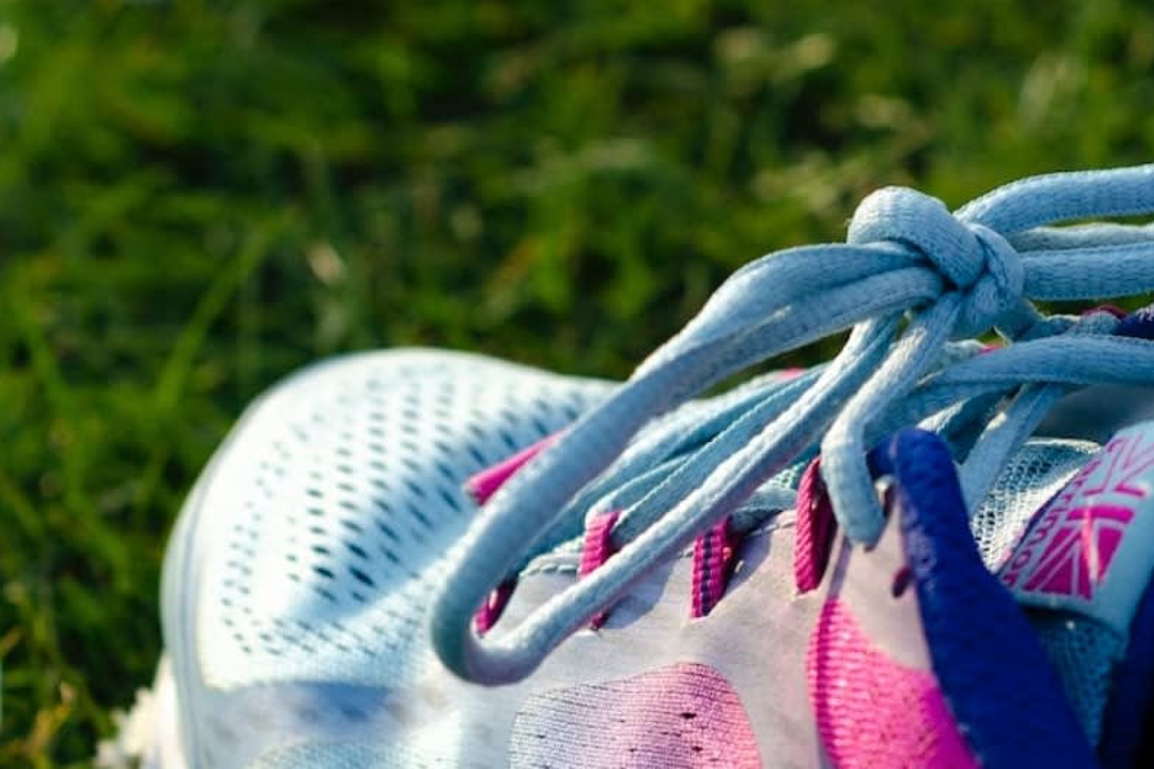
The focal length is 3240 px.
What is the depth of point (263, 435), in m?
0.535
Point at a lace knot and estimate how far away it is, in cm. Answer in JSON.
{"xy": [947, 253], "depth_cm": 43.1}
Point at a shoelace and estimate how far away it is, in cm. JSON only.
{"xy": [877, 369], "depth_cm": 43.0}
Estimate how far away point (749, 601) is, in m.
0.425
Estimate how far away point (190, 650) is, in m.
0.499
